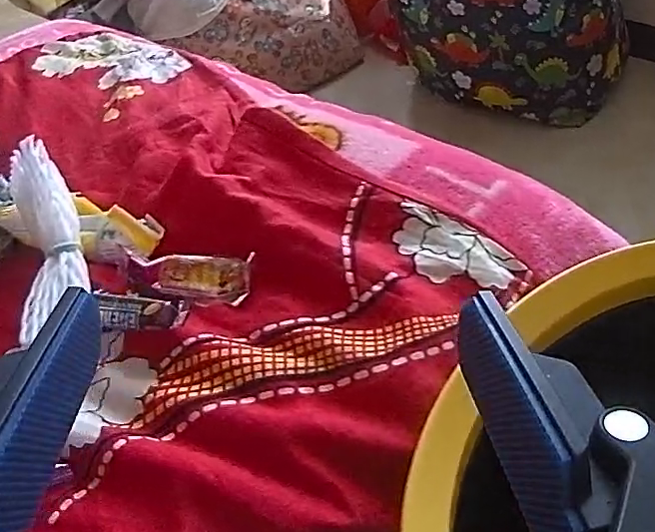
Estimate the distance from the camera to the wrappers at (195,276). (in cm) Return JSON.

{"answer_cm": 35}

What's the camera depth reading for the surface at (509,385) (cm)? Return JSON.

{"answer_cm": 10}

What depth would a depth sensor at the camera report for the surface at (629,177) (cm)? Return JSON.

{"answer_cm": 109}

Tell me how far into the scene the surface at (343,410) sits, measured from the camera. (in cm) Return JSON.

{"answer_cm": 28}

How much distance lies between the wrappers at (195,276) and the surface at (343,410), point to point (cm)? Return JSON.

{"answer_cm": 13}

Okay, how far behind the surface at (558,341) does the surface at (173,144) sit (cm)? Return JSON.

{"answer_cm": 17}

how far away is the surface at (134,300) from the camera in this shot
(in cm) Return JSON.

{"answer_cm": 32}

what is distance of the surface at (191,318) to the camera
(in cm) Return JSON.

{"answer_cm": 33}

